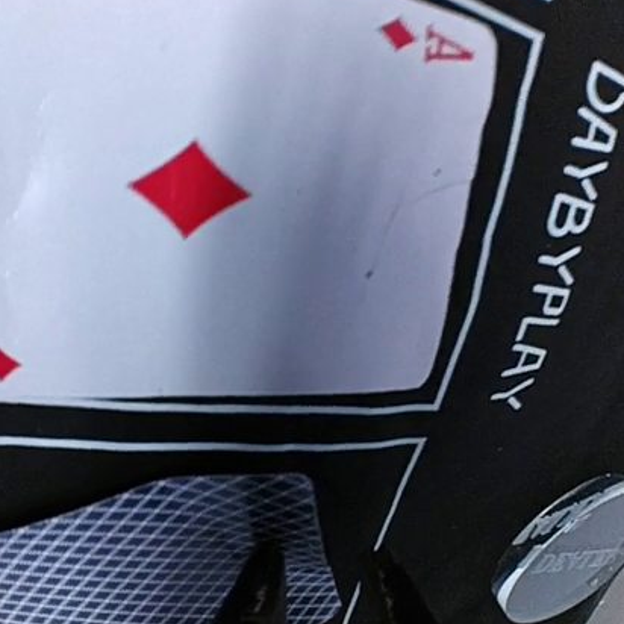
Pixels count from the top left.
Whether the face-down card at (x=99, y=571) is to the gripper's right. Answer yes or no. No.
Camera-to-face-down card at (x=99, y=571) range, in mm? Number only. 78
